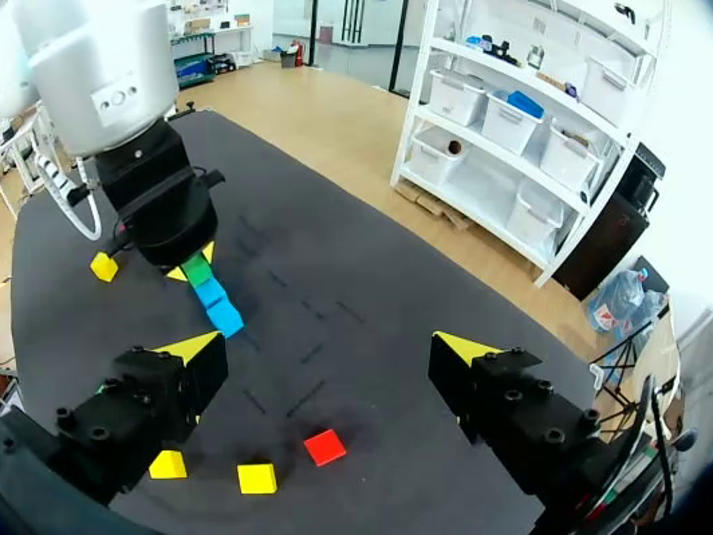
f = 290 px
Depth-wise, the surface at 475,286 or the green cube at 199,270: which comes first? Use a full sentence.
Of the green cube at 199,270 and the surface at 475,286, the one nearer the lens is the green cube at 199,270.

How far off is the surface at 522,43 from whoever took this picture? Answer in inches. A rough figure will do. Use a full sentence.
The surface at 522,43 appears at a camera distance of 40 in.

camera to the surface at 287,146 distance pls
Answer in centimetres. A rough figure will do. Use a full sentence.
The estimated depth of the surface at 287,146 from the camera is 191 cm.

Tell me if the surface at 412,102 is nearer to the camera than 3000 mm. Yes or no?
Yes.

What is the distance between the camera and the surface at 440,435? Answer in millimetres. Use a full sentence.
The depth of the surface at 440,435 is 273 mm.

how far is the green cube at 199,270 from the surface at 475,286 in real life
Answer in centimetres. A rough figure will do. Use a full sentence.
The straight-line distance between the surface at 475,286 and the green cube at 199,270 is 38 cm.

